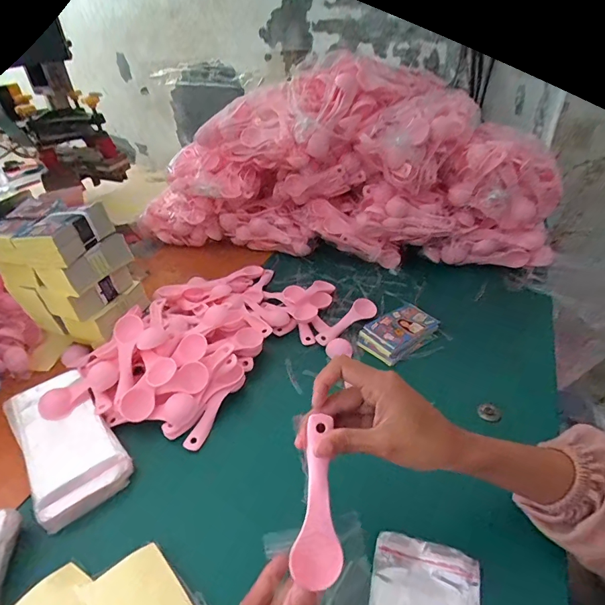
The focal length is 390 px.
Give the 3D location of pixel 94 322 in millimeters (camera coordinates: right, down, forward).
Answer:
(-264, 26, 499)

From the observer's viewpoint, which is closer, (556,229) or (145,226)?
(145,226)

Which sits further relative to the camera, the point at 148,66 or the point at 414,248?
the point at 148,66

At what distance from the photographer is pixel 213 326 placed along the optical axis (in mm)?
528

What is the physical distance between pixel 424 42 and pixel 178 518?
1229 millimetres

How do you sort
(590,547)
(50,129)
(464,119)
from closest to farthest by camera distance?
(590,547) < (464,119) < (50,129)

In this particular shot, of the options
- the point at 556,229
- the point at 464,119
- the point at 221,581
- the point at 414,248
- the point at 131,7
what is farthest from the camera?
the point at 131,7

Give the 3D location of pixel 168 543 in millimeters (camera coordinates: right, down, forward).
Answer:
(-139, 249, 407)

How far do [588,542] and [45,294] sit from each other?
61.3 centimetres

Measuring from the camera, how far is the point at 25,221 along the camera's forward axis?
1.589ft

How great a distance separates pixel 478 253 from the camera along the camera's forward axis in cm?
63.2

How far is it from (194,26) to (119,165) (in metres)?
0.733

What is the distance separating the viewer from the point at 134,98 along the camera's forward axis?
1.595 meters

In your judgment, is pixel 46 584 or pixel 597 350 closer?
pixel 46 584

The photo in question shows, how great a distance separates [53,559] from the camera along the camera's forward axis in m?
0.362

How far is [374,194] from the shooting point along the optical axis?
66.2 centimetres

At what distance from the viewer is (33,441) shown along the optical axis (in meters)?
0.439

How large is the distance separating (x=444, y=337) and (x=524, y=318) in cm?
23.6

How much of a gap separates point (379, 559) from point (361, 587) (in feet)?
0.124

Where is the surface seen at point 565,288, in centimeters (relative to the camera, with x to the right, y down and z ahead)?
(41.4, -2.3, 61.9)

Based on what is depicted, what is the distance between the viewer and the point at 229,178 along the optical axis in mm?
700

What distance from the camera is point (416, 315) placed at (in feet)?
1.865

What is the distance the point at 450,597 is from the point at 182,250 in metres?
0.674
